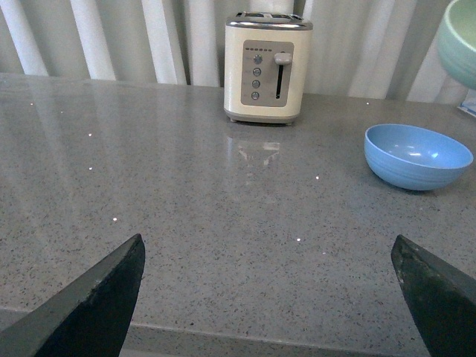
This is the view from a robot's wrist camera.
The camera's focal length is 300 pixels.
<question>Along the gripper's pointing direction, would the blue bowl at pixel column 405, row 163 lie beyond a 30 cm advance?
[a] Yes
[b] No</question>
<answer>b</answer>
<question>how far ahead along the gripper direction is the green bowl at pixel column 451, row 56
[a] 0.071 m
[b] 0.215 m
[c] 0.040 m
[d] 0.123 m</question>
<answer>b</answer>
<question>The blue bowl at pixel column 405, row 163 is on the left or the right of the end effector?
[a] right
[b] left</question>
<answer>a</answer>
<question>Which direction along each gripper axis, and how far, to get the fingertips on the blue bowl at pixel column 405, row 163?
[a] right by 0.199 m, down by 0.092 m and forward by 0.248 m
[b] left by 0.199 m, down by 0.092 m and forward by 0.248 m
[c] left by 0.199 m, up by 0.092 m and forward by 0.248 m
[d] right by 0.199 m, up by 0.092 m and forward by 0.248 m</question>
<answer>a</answer>
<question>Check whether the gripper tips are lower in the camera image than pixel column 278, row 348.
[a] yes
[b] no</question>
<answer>b</answer>
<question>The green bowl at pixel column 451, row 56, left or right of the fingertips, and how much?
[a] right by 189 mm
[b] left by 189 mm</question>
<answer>a</answer>
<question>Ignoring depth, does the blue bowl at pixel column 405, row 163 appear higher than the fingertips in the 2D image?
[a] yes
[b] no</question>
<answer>a</answer>
